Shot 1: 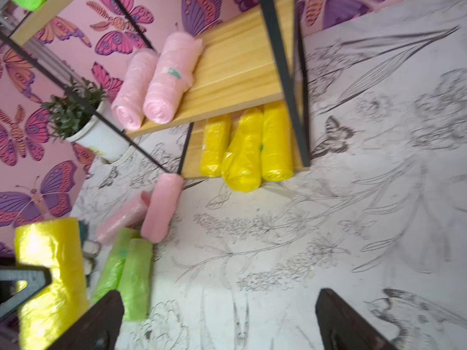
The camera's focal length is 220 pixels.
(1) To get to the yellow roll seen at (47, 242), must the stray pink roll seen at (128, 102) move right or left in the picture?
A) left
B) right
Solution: A) left
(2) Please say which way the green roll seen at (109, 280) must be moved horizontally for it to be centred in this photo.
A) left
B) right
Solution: B) right
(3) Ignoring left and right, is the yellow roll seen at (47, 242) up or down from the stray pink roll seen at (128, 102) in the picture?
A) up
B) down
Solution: B) down
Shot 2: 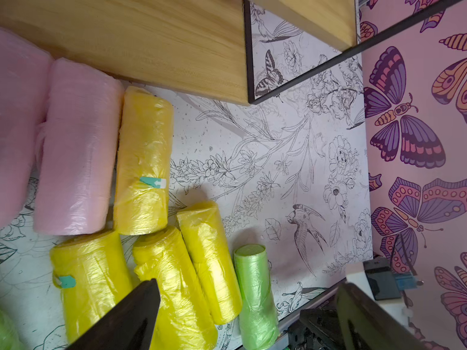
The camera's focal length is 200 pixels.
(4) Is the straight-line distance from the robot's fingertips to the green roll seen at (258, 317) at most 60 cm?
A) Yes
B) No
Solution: A) Yes
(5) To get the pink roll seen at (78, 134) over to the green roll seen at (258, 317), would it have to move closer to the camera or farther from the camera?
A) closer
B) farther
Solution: B) farther
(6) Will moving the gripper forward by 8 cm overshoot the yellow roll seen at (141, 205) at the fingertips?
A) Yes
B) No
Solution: B) No
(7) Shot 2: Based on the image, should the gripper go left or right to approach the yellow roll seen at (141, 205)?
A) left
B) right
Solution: A) left
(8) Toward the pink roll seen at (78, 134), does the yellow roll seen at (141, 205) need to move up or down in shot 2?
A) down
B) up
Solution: B) up
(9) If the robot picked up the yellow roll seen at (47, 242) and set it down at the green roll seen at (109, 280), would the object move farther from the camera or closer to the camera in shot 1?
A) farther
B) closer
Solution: A) farther
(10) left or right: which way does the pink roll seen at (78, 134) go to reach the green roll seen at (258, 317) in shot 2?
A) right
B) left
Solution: A) right
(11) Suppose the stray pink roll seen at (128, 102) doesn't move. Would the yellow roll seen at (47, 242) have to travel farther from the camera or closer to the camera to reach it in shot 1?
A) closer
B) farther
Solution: B) farther
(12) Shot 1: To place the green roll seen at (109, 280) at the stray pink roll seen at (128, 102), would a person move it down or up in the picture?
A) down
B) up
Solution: B) up
